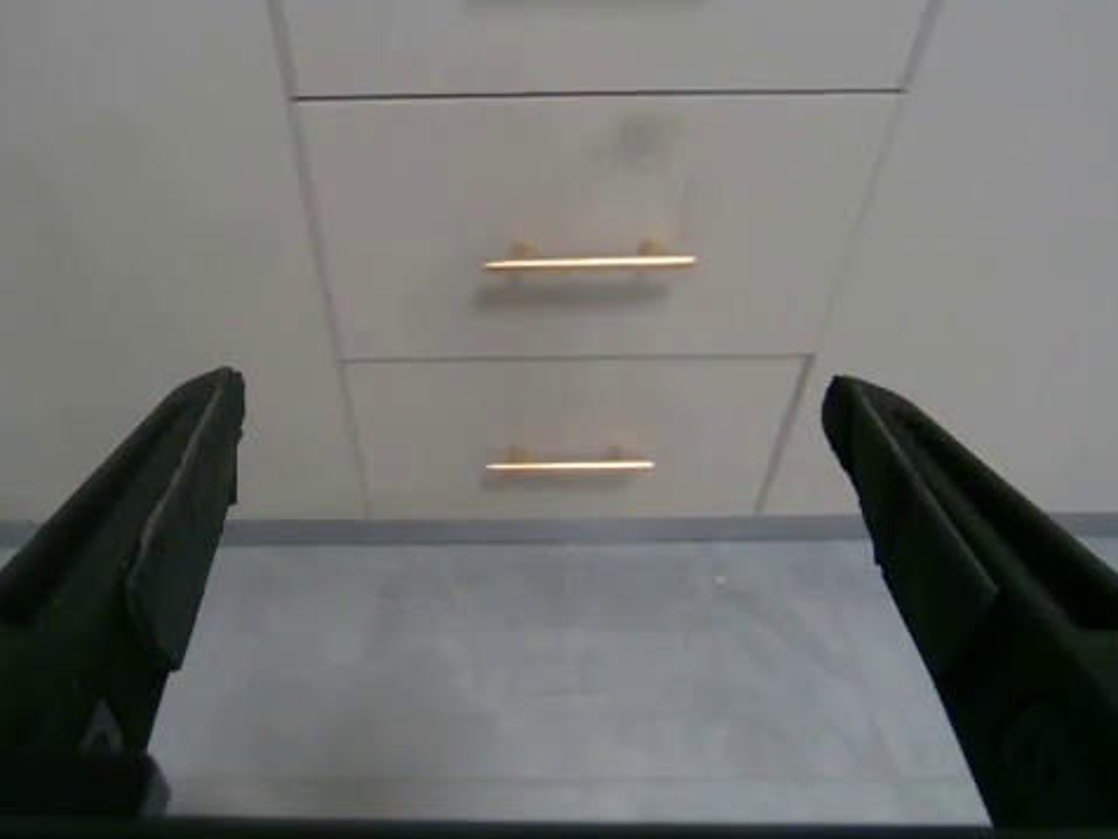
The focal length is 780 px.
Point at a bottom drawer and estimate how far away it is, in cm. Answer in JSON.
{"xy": [682, 414], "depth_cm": 74.2}
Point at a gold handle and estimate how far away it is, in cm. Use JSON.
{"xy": [656, 259], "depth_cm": 59.6}
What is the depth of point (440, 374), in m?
0.699
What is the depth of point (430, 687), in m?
0.773
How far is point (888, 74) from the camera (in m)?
0.520
